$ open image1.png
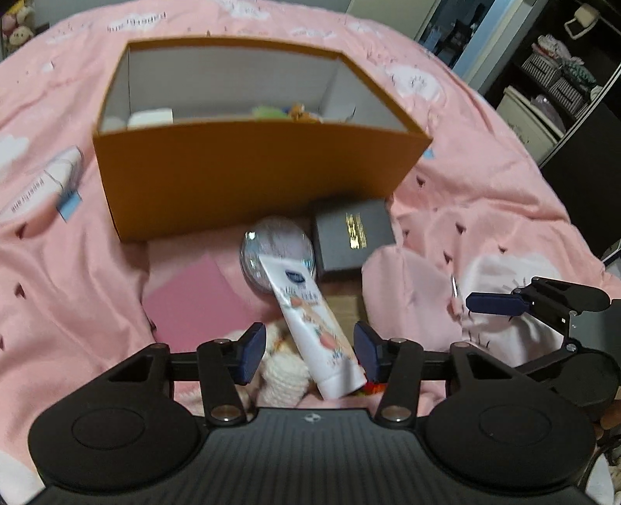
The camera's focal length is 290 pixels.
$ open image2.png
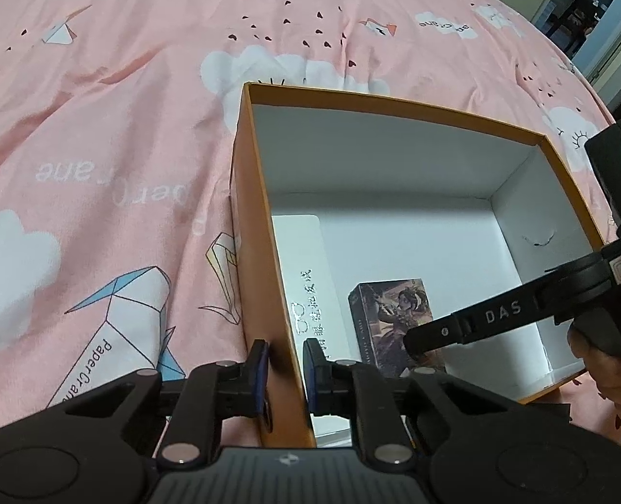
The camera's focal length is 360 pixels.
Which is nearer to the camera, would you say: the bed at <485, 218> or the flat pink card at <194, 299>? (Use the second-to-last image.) the flat pink card
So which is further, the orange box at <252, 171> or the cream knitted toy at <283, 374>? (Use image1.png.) the orange box
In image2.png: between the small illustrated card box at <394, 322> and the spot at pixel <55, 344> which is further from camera the small illustrated card box at <394, 322>
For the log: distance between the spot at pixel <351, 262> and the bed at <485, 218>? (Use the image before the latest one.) 18.3 cm
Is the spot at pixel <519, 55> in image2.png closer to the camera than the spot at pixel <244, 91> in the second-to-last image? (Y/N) N
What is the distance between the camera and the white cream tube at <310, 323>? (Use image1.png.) 18.9 cm
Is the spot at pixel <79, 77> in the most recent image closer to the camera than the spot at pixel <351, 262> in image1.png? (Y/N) N
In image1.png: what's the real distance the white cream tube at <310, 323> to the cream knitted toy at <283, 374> 3.9 cm
